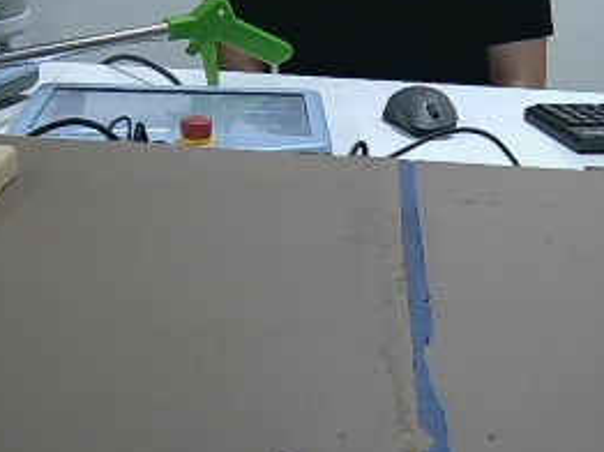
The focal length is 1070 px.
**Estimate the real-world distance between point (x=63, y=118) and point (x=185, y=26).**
roughly 22.0 cm

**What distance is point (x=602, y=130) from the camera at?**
Around 114.4 cm.

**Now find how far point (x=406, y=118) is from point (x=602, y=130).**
Looks like 20.9 cm.

